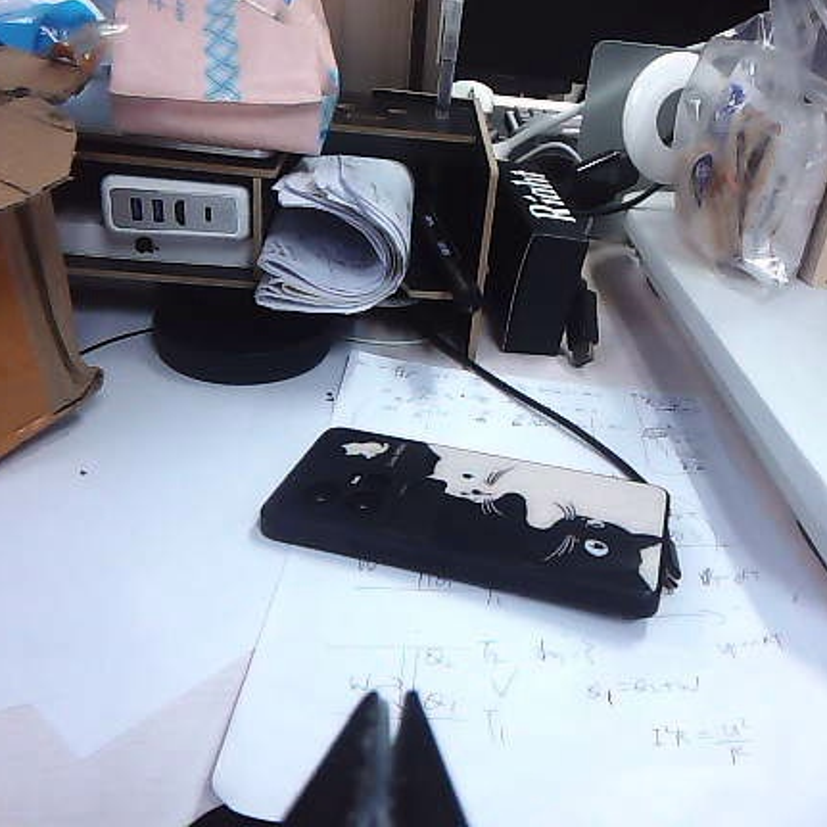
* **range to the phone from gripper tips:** 0.272 m
